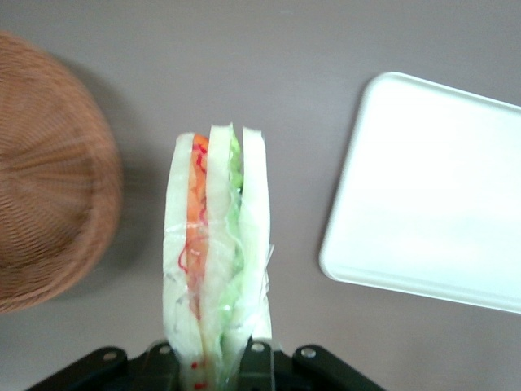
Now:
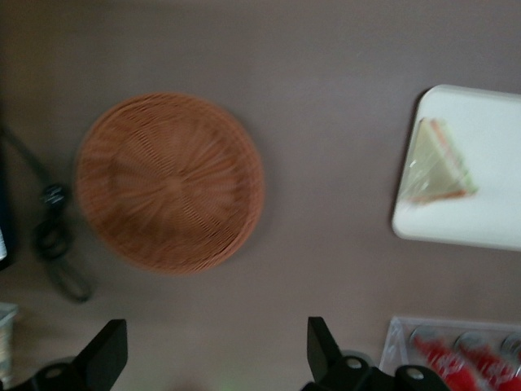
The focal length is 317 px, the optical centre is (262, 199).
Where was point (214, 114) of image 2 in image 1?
[46, 68]
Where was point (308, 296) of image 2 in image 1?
hidden
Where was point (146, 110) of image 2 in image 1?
out of view
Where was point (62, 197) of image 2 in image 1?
out of view
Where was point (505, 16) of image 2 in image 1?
out of view
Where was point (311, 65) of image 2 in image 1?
[213, 20]
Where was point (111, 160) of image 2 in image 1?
out of view
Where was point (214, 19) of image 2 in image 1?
out of view
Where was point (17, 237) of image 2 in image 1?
out of view
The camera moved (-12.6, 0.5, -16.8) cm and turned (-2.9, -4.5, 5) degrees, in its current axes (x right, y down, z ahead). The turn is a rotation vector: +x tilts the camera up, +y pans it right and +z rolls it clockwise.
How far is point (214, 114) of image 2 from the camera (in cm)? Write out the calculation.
In image 1: (46, 68)
Lens distortion: small
Without the rotation = (46, 68) rotated by (2.9, 4.5, -5) degrees = (66, 74)
Parallax in x = 66 - 214 = -148 px
Pixels from centre = 66 - 262 = -196 px
Depth = (focal length · move right - pixels from centre · move ahead) / parallax = (317 · (-12.6) - (-196) · (-16.8)) / (-148) = (-3994.2 - 3292.8) / (-148) = -7287 / (-148) = 49.2 cm
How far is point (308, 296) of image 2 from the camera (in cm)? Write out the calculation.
In image 1: hidden, so can't triangulate
Estimated depth ≈ 59.9 cm
